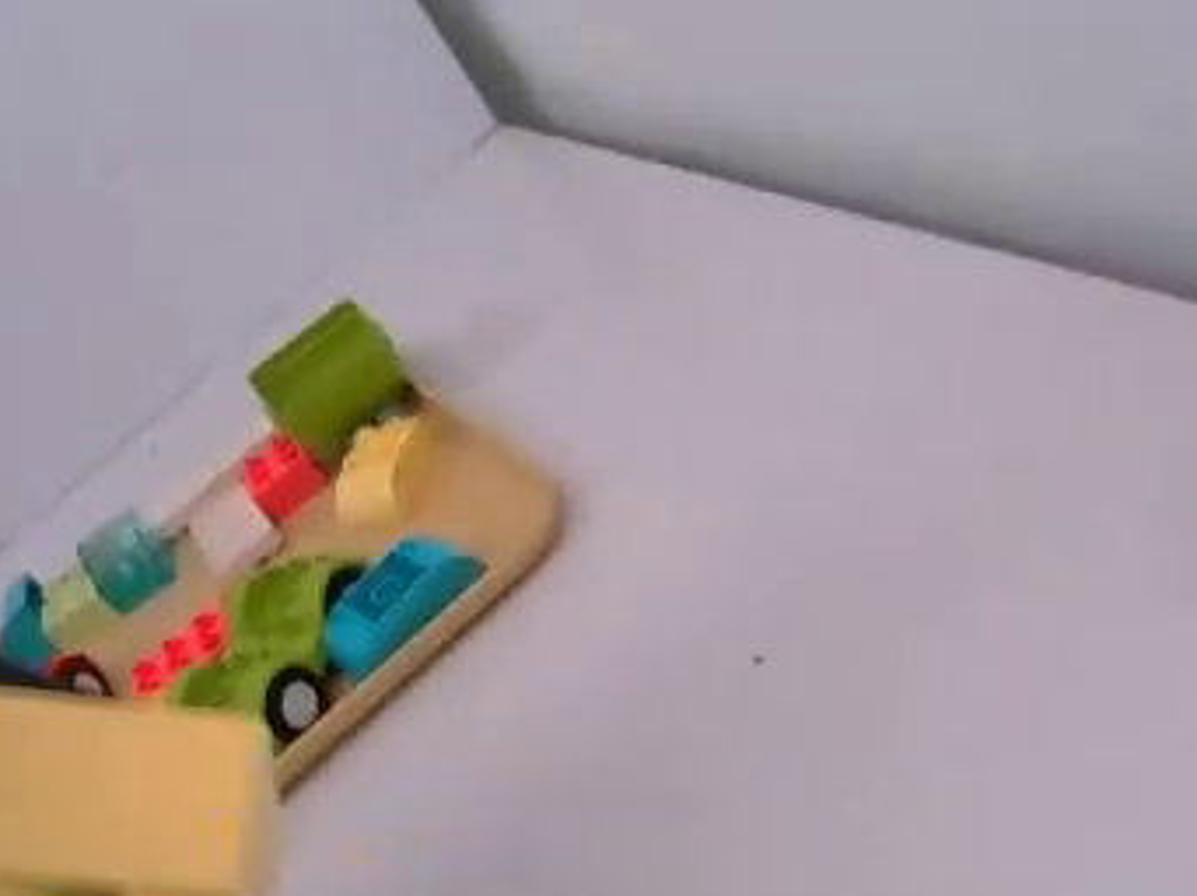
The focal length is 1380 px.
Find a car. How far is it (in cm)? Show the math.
Pixel: (407, 589)
Edge pixels: (330, 659), (454, 546)
Size in pixels = √((454 - 330)² + (659 - 546)²) = 168 px
True size ≈ 6.2 cm
Depth = focal length × true size / size in pixels = 1380 × 6.2 / 168 = 50.9 cm
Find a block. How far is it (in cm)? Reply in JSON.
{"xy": [82, 810], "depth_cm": 14.4}
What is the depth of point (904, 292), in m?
0.530
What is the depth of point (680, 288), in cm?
61.8
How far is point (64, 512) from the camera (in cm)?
78.8
